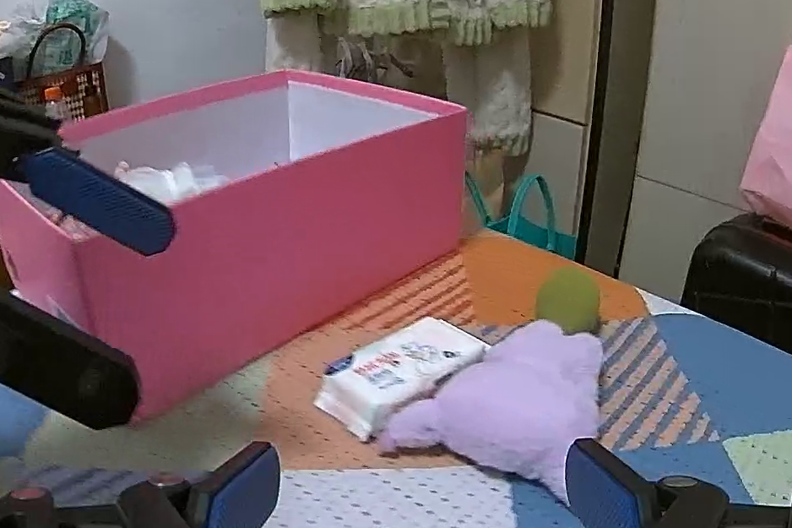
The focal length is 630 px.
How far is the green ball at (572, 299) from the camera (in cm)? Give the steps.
Real size ≈ 3.8 cm
Edges: (536, 299), (599, 299)
Apparent size = 599 − 536 = 63 px
Distance = focal length × real size / apparent size = 630 × 3.8 / 63 = 38.0 cm
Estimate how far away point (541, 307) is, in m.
0.370
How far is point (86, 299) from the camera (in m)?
0.252
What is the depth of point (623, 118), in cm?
128.8
